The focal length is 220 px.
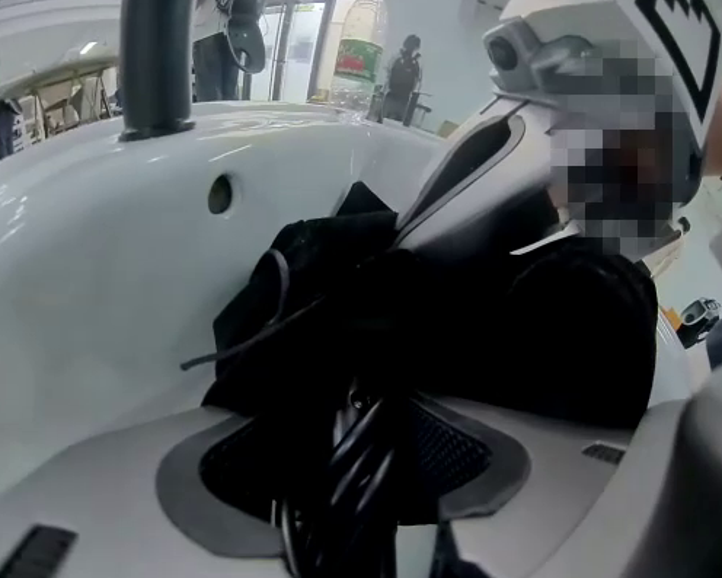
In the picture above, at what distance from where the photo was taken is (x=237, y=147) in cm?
9.4

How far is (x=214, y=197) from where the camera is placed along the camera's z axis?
0.088 meters

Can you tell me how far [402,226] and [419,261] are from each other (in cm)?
2.3

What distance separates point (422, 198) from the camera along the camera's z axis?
0.109 m

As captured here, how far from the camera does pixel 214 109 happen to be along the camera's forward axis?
0.133 metres

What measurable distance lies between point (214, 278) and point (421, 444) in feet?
0.398

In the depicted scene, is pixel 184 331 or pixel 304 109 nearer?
pixel 184 331

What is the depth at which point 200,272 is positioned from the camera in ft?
0.291

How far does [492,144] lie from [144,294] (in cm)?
17.0

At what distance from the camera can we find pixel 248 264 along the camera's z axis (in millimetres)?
118

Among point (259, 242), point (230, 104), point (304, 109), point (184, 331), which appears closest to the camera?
point (184, 331)

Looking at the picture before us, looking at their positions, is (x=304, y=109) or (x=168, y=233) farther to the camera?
(x=304, y=109)

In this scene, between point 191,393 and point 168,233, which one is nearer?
point 168,233

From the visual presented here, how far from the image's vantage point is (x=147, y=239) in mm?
61

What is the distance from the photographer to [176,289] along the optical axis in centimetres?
7.8

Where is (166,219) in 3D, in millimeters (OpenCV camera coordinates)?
(-77, -28, 67)

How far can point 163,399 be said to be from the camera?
0.074m

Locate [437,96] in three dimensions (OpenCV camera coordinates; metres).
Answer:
(0.985, -2.364, 2.143)

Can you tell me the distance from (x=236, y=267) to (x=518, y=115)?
15.8 centimetres

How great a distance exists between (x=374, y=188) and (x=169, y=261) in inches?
9.96

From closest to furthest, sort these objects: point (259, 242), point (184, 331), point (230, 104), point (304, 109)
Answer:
point (184, 331) → point (259, 242) → point (230, 104) → point (304, 109)

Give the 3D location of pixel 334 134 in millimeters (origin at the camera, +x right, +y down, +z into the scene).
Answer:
(-24, -150, 186)
